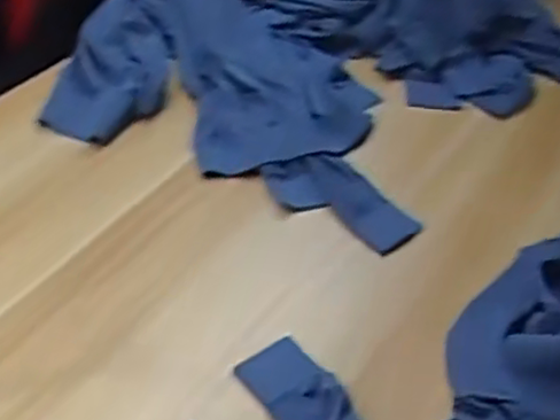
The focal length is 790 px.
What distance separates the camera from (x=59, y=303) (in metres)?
0.893

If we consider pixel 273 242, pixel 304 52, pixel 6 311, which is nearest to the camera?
pixel 6 311

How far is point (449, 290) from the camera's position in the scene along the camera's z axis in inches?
42.03

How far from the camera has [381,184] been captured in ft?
3.676

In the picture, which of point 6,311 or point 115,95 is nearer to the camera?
point 6,311

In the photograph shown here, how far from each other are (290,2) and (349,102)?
235 millimetres

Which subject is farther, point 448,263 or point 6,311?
point 448,263

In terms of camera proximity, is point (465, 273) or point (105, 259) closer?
point (105, 259)

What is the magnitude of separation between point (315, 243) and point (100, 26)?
479mm

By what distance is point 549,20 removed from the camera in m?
1.433

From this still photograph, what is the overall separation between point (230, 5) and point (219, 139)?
0.325 metres

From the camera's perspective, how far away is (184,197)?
1.001m

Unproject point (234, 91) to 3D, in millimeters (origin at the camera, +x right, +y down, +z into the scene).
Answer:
(-65, -170, 1128)

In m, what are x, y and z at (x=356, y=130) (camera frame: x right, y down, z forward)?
(0.108, -0.113, 1.122)

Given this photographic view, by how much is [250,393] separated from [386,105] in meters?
0.563

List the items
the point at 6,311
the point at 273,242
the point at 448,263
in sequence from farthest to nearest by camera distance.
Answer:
the point at 448,263, the point at 273,242, the point at 6,311

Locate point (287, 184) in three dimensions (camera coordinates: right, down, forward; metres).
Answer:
(0.010, -0.034, 1.027)

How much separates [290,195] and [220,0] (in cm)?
42.3

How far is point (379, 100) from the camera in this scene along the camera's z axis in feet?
3.992

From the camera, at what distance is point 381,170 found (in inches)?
44.38

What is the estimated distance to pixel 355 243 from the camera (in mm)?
1005

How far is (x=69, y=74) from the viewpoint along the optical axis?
1077 mm

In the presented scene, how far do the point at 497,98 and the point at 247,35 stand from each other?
410 millimetres
